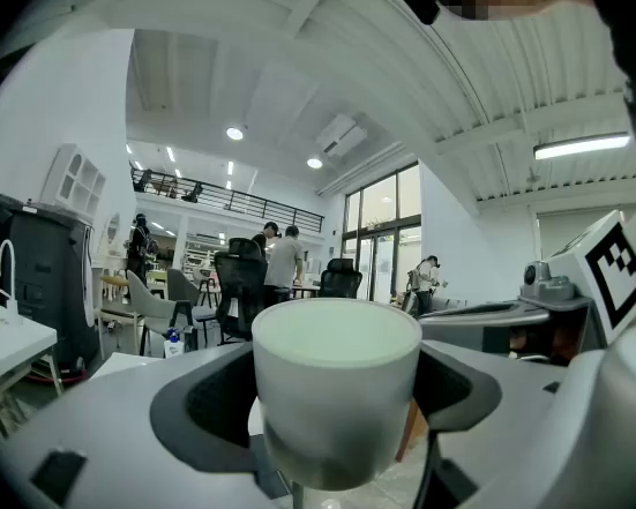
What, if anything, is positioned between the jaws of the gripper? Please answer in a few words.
A pale, frosted cup
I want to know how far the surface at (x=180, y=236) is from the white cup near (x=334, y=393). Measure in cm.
664 centimeters
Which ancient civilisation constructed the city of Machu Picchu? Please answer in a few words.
The Inca civilisation
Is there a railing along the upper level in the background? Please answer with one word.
Yes
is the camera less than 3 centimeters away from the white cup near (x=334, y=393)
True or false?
false
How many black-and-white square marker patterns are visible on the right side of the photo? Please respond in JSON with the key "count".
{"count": 1}
